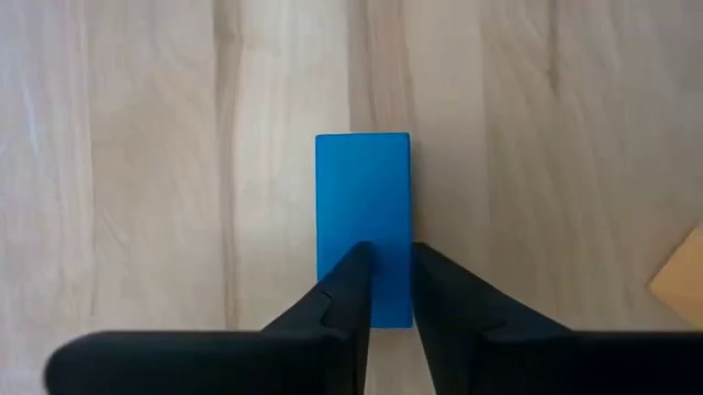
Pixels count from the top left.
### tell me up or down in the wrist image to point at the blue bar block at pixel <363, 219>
Up.

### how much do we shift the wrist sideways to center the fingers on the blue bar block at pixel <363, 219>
0.3 inches to the left.

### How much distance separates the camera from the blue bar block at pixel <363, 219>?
4.1 inches.

